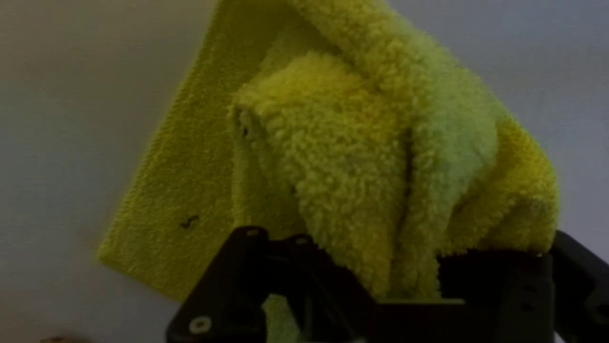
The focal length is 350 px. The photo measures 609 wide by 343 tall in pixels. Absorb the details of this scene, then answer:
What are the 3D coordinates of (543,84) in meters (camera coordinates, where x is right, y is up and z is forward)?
(0.104, 0.039, 0.153)

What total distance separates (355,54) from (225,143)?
0.080 metres

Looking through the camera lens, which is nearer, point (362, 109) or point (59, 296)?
point (362, 109)

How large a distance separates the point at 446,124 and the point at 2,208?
0.720 feet

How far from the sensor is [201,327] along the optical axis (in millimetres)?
84

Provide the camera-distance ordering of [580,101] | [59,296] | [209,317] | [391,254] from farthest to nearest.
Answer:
[59,296] → [580,101] → [391,254] → [209,317]

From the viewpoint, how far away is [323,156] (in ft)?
0.343

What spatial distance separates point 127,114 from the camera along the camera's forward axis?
0.553 ft

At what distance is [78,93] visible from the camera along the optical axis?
0.550 ft

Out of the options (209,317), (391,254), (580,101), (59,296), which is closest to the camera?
(209,317)

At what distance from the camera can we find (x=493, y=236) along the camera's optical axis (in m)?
0.111

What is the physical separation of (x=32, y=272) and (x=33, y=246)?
1.6 cm

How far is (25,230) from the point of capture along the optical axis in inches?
7.33

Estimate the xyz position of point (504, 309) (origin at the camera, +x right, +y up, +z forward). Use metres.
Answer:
(0.048, -0.033, 0.084)

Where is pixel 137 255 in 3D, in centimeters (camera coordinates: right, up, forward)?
(-8.8, -4.3, 18.3)

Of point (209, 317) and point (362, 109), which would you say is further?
point (362, 109)

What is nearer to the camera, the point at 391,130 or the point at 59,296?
the point at 391,130

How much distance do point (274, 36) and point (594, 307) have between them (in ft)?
0.489

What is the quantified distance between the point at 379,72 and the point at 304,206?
0.049 m

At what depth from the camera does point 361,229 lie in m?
0.104

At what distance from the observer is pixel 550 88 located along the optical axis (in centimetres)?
15.3

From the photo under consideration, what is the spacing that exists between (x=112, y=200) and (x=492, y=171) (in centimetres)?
17.3

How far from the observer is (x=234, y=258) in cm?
11.2
